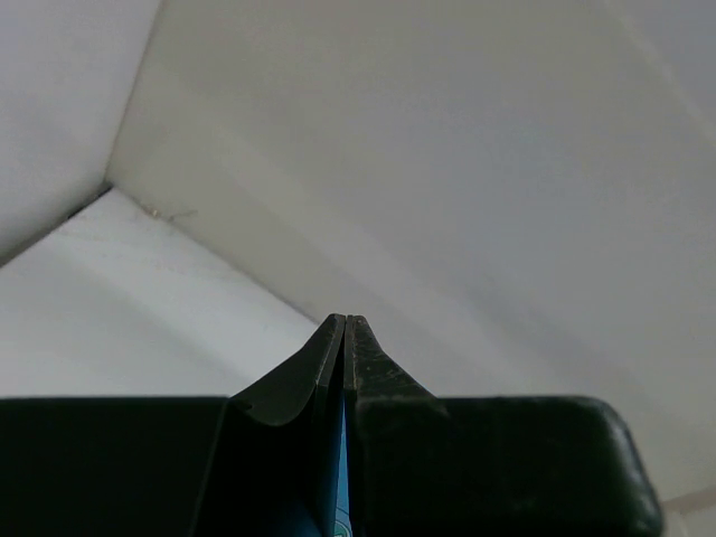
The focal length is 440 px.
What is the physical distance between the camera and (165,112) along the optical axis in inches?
21.36

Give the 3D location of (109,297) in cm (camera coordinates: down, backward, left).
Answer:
(2.7, -53.1, 30.8)

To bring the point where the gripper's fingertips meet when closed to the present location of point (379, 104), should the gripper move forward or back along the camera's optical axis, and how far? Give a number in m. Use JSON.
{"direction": "forward", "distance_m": 0.339}

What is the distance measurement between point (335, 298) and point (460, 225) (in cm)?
23.0

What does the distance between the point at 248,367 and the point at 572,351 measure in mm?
478

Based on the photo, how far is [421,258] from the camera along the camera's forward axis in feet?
1.994

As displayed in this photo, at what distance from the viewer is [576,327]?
630 millimetres

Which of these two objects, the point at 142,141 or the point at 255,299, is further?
the point at 255,299

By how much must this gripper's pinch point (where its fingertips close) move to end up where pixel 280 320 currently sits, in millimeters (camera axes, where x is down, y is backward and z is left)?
(55, -534, 120)

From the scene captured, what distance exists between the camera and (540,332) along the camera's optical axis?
2.128 ft

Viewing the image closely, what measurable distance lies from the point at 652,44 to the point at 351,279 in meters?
0.442

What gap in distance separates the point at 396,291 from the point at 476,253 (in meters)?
0.132

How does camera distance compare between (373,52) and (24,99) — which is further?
(373,52)

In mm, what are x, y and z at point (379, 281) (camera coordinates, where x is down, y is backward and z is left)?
(10, -646, -27)

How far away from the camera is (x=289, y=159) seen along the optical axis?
1.810 feet

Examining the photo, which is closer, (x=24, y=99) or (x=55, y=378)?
(x=24, y=99)

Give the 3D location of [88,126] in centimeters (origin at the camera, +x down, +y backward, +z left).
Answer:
(-16.9, -49.5, 31.1)

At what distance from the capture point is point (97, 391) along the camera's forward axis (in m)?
0.466

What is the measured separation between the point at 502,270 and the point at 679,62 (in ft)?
0.949

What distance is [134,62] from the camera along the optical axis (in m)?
0.491

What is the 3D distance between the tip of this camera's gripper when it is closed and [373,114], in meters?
0.400

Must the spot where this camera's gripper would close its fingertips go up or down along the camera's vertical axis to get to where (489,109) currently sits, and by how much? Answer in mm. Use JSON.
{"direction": "up", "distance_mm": 195}

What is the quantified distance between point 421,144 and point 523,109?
0.377 feet

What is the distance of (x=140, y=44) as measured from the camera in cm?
47.6

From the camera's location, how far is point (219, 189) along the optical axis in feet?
1.968

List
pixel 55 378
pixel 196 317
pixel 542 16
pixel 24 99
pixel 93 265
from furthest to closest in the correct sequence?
pixel 196 317 → pixel 93 265 → pixel 55 378 → pixel 542 16 → pixel 24 99

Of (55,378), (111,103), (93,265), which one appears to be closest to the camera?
(55,378)
